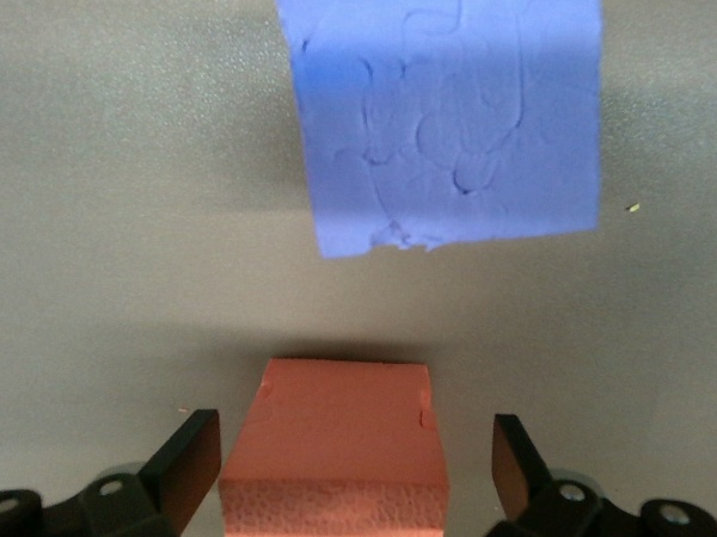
Prompt: How far does the camera sit from the orange block near x=339, y=440? Use millimeters.
Response: Close to 134 mm.

Prompt: How far to the left or right of where the gripper is pointing is the orange block near x=339, y=440? Use millimeters.
Response: 3 mm left to line up with the orange block near x=339, y=440.

